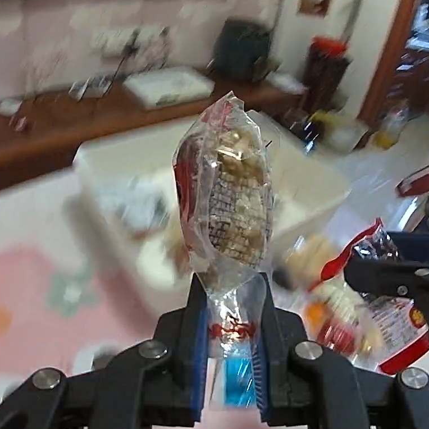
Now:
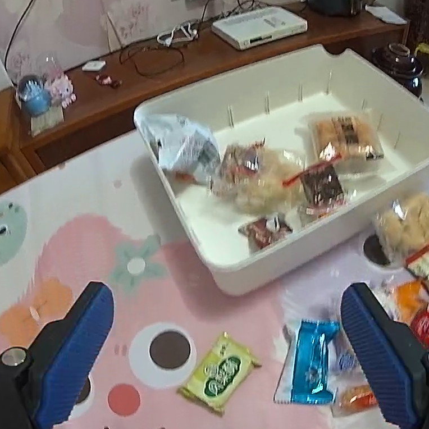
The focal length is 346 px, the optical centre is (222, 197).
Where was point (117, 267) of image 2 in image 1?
[54, 294]
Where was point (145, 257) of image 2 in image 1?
[80, 286]
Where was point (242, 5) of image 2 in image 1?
[154, 65]
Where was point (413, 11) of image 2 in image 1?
[312, 81]
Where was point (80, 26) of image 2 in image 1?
[2, 65]
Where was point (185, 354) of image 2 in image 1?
hidden
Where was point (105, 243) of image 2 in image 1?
[41, 272]
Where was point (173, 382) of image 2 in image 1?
hidden
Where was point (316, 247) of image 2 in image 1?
hidden
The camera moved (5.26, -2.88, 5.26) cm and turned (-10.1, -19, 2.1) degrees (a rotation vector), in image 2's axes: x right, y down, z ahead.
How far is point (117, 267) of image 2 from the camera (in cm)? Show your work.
Match in image 1: (54, 294)
Lens distortion: too large to triangulate
Depth by eye ~ 36.6 cm
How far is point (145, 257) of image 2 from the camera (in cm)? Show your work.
Match in image 1: (80, 286)
Lens distortion: too large to triangulate
Depth by eye ~ 37.1 cm
